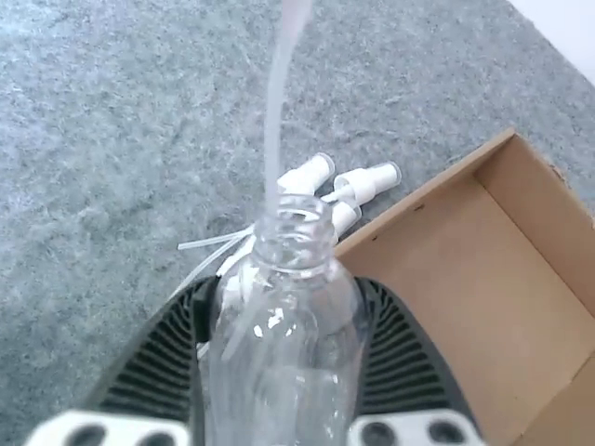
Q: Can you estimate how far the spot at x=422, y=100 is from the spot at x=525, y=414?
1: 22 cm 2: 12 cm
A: 1
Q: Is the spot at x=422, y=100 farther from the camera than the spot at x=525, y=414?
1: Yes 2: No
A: 1
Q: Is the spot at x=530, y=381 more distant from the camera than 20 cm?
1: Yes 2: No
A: 1
